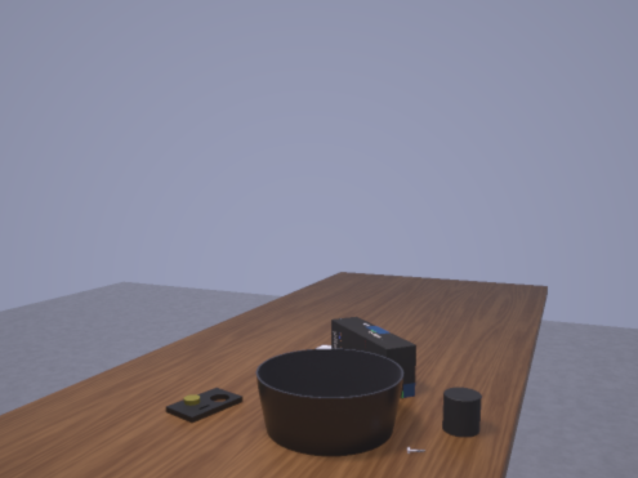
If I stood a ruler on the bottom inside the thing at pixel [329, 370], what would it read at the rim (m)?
~0.075 meters
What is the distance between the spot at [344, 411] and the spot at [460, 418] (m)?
~0.164 meters
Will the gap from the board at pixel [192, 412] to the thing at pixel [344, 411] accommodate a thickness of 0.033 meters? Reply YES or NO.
YES
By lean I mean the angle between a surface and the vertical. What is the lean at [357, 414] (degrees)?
~8 degrees
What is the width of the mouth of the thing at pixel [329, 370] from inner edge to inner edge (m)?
~0.186 meters
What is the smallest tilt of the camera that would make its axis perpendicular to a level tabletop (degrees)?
~84 degrees
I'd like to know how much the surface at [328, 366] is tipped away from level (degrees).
~82 degrees
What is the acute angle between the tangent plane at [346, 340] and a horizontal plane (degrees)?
~90 degrees
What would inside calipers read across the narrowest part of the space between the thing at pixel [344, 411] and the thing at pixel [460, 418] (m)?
~0.056 meters
